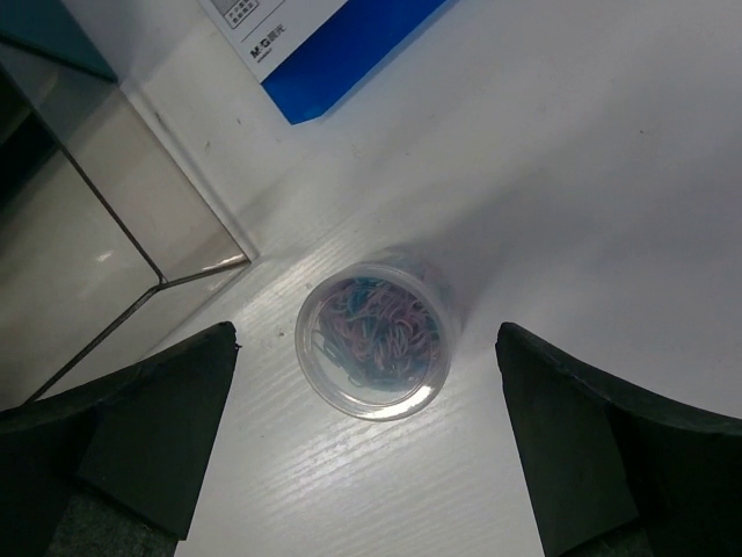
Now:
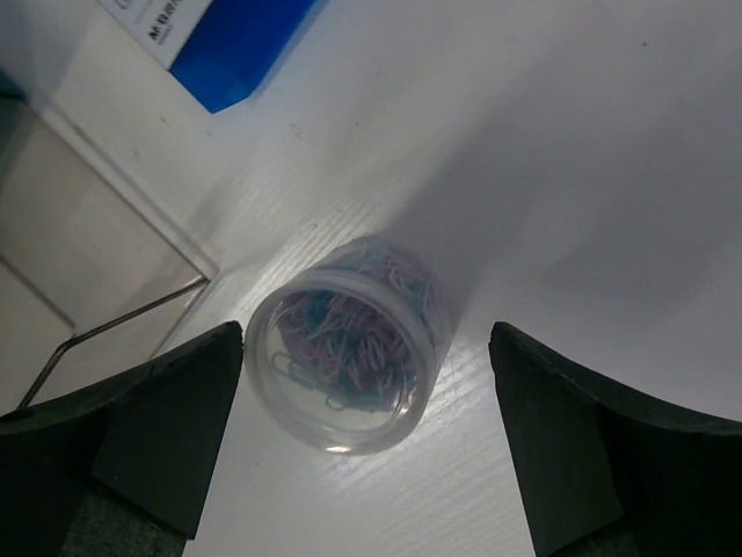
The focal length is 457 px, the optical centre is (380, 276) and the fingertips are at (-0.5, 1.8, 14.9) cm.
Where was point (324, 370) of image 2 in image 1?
[357, 349]
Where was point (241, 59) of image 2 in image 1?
[324, 86]
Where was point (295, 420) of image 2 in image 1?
[323, 388]
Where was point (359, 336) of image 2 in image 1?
[387, 325]
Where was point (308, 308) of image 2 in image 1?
[353, 294]
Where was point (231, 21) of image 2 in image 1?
[322, 55]
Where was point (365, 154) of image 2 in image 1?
[410, 180]
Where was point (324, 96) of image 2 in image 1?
[384, 127]
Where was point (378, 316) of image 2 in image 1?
[410, 309]
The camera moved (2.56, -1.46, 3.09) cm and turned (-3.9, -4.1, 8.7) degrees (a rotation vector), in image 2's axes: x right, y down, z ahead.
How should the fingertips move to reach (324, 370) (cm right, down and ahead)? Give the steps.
In image 1: (357, 349)
Lens distortion: small
With the camera's turn undone = (357, 349) rotated by (3.9, 4.1, -8.7) degrees = (399, 318)
Disparity in x = 399 - 324 = 75 px
Pixels from centre = 399 - 380 = 19 px
Depth = (focal length · move right - pixels from centre · move ahead) / disparity = (457 · 2.56 - 19 · 3.09) / 75 = (1169.92 - 58.71) / 75 = 1111.21 / 75 = 14.8 cm
Right of the camera = (x - centre x) · depth / focal length = (324 - 380) · 14.8 / 457 = -1.8 cm
Down from the camera = (y - centre y) · depth / focal length = (370 - 276) · 14.8 / 457 = 3.0 cm
From the fingertips = (right, down, depth) - fingertips = (-1.8, 3.0, 14.8) - (-0.5, 1.8, 14.9) = (-1.3, 1.2, -0.1) cm
Between the fingers? yes
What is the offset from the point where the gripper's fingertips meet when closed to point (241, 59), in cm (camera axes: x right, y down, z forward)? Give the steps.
In image 1: (324, 86)
Lens distortion: small
With the camera's turn undone = (324, 86) rotated by (3.9, 4.1, -8.7) degrees = (325, 59)
Disparity in x = 325 - 241 = 84 px
Pixels from centre = 325 - 380 = -55 px
Depth = (focal length · move right - pixels from centre · move ahead) / disparity = (457 · 2.56 - (-55) · 3.09) / 84 = (1169.92 - (-169.95)) / 84 = 1339.87 / 84 = 16.0 cm
Right of the camera = (x - centre x) · depth / focal length = (241 - 380) · 16.0 / 457 = -4.9 cm
Down from the camera = (y - centre y) · depth / focal length = (59 - 276) · 16.0 / 457 = -7.6 cm
From the fingertips = (right, down, depth) - fingertips = (-4.9, -7.6, 16.0) - (-0.5, 1.8, 14.9) = (-4.4, -9.4, 1.1) cm
Between the fingers? no
